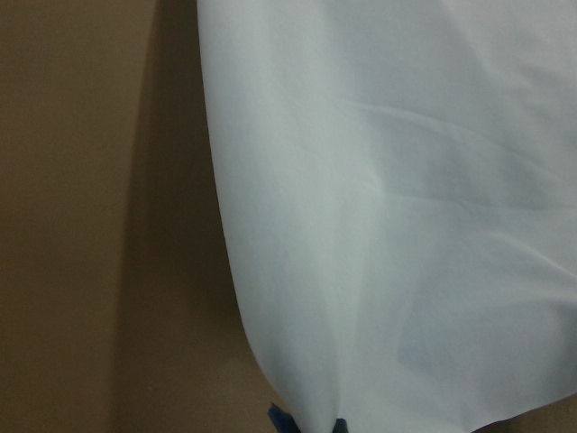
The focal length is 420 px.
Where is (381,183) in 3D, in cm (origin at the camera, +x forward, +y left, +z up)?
(26.1, -5.8, 2.2)

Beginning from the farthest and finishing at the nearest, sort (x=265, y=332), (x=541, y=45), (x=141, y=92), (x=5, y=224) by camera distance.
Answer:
1. (x=541, y=45)
2. (x=141, y=92)
3. (x=5, y=224)
4. (x=265, y=332)

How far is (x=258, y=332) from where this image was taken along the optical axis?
0.177 meters

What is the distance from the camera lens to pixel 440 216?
0.884 feet

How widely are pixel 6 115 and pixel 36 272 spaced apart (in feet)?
0.257

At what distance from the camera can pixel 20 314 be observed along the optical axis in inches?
7.69

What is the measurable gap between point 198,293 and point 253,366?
0.049 metres

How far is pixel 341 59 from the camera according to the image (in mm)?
264

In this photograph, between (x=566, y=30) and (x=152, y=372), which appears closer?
(x=152, y=372)

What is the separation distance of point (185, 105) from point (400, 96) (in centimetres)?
13.8

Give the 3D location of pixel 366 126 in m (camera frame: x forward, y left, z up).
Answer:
(0.264, -0.049, 0.058)

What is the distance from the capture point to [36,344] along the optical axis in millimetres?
196

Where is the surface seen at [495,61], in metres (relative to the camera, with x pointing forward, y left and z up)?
(0.299, -0.148, 0.112)

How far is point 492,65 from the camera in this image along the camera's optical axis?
0.298 m

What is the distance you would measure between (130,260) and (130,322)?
1.22 inches

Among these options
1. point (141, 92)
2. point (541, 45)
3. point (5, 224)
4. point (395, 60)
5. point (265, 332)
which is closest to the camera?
point (265, 332)

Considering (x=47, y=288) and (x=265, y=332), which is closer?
(x=265, y=332)

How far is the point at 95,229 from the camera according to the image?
21.0 centimetres

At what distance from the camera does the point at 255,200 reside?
216mm

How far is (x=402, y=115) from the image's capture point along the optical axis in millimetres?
273

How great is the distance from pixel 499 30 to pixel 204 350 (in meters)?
0.299

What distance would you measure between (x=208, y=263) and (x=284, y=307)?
5.6cm

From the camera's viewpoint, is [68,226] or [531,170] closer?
[68,226]
